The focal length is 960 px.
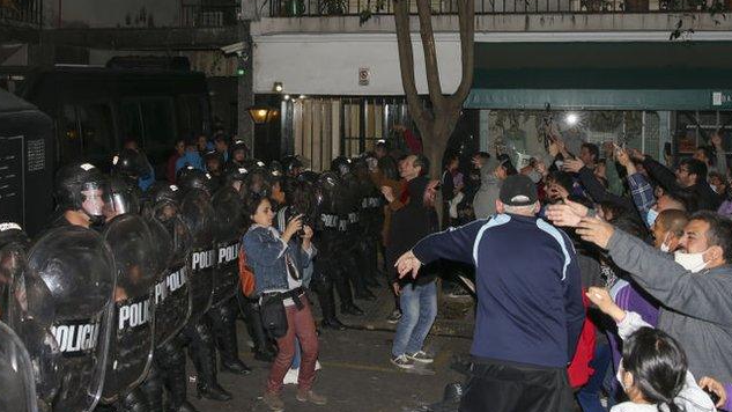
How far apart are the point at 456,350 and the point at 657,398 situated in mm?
6569

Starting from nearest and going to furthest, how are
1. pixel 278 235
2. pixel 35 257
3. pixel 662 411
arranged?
1. pixel 662 411
2. pixel 35 257
3. pixel 278 235

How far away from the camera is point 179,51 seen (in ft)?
77.1

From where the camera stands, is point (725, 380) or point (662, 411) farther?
point (725, 380)

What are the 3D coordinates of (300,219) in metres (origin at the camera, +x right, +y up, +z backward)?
(-0.53, -0.11, -7.79)

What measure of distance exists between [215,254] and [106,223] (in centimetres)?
215

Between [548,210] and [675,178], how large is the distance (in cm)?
535

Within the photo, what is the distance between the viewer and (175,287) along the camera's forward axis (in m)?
6.47

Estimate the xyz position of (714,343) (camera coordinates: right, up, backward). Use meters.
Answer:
(1.78, -0.70, -4.94)

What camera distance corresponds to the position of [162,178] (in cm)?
1569

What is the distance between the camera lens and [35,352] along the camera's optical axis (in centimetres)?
416

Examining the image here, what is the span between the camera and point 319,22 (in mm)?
17963

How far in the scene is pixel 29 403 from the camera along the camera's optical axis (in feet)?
10.5

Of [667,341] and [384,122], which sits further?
[384,122]

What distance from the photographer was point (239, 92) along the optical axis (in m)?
18.7

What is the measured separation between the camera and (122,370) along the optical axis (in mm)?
5426

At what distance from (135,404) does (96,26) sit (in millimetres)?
18532

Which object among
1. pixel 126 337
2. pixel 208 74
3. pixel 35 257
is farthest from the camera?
pixel 208 74

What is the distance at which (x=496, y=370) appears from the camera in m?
5.17

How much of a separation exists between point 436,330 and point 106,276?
6.28 m

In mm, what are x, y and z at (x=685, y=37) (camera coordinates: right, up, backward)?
(5601, 2953, -16758)

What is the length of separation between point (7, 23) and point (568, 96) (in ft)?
42.1
